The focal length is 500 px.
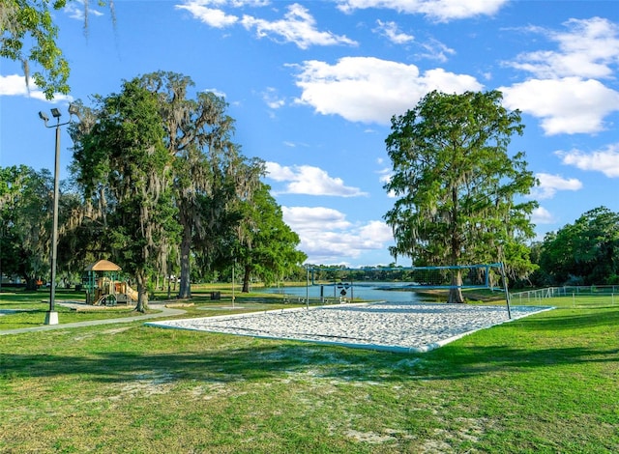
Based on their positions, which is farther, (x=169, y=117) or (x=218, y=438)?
(x=169, y=117)

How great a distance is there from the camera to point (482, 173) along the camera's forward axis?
2602 cm

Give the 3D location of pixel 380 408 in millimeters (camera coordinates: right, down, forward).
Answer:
(755, 1926, 5348)

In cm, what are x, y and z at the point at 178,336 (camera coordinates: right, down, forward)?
(-298, 249, 1143)

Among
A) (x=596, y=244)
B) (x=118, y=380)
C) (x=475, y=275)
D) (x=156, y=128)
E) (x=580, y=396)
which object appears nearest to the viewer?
(x=580, y=396)

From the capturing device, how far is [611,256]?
4525 cm

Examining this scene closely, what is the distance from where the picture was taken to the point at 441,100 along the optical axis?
26.4 m

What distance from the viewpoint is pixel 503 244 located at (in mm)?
25047

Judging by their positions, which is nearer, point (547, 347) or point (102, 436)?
point (102, 436)

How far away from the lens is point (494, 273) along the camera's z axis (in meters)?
26.9

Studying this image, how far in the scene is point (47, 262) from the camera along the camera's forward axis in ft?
97.3

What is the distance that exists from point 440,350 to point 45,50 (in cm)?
882

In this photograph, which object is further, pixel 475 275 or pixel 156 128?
pixel 475 275

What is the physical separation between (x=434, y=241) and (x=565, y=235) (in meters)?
31.8

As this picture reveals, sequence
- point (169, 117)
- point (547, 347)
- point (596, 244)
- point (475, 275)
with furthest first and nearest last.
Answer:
point (596, 244) → point (475, 275) → point (169, 117) → point (547, 347)

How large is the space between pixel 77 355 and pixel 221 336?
10.4ft

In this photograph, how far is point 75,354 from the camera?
9.05m

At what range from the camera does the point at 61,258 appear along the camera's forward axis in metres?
25.7

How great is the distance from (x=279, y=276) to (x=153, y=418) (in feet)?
105

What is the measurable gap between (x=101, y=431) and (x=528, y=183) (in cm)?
2484

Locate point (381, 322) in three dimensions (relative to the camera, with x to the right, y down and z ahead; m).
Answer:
(2.18, 2.89, 15.25)

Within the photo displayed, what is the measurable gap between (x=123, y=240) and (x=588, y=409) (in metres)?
15.7

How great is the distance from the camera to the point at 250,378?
6.92 metres
